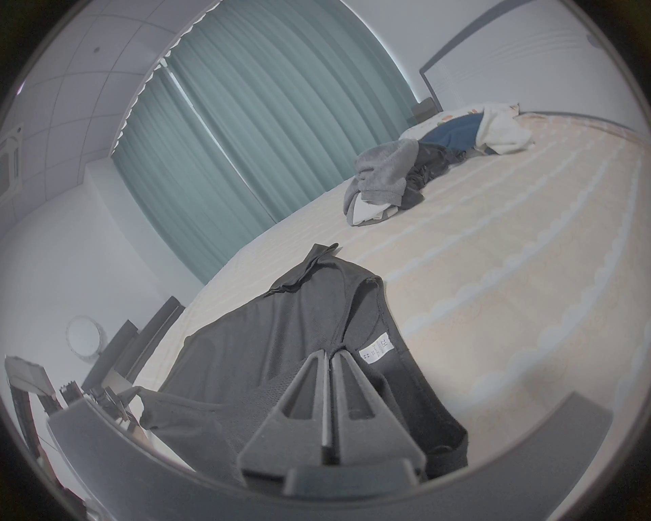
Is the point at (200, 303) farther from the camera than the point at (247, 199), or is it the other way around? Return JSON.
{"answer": "point at (247, 199)"}
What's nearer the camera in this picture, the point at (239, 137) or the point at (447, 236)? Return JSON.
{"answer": "point at (447, 236)"}
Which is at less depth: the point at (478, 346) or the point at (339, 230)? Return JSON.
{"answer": "point at (478, 346)"}
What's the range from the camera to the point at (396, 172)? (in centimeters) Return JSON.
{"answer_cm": 31.2}
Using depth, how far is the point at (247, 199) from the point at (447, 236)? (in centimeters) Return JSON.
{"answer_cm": 179.2}
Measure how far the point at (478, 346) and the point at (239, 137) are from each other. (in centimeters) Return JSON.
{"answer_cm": 189.2}
